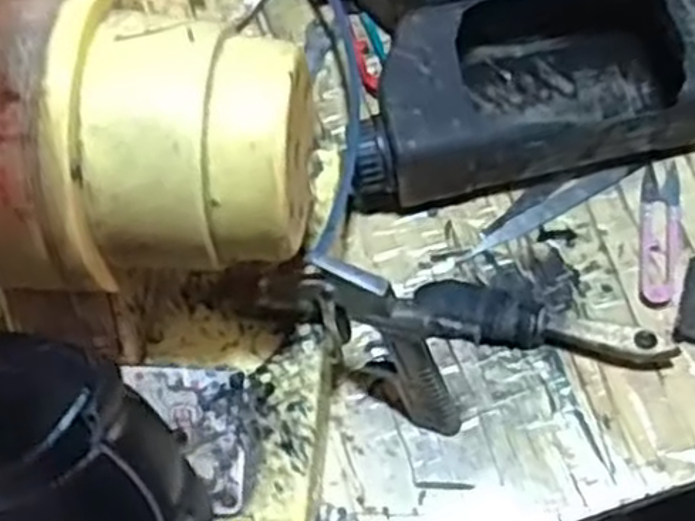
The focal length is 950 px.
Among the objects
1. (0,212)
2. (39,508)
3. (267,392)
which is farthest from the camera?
(267,392)

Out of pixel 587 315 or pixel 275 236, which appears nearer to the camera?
pixel 275 236

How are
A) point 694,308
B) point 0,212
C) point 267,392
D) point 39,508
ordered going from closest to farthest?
1. point 39,508
2. point 0,212
3. point 267,392
4. point 694,308

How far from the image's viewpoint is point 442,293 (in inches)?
20.88

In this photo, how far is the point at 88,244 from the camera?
38.0 centimetres

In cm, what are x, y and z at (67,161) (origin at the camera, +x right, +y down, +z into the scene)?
(-9.8, -3.5, 35.6)

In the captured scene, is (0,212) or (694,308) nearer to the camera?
(0,212)

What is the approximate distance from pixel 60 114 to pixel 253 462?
0.592ft

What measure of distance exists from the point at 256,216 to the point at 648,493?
0.261 m

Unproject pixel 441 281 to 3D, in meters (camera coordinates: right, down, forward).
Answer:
(0.054, 0.012, 0.537)

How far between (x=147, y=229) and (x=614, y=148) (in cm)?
30.9

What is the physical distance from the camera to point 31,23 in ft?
1.187

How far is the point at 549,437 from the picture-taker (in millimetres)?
499

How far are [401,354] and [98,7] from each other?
0.204 m

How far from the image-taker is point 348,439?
0.509 metres

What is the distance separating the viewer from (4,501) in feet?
0.947

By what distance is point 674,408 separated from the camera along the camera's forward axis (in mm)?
500

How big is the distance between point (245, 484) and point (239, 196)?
14.4 centimetres

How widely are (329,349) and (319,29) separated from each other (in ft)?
0.813

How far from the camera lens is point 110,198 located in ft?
1.215

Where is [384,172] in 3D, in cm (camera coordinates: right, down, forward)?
(2.2, -4.9, 54.2)

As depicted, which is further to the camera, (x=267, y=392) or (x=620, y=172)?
(x=620, y=172)

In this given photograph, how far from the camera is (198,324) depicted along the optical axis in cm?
49.0
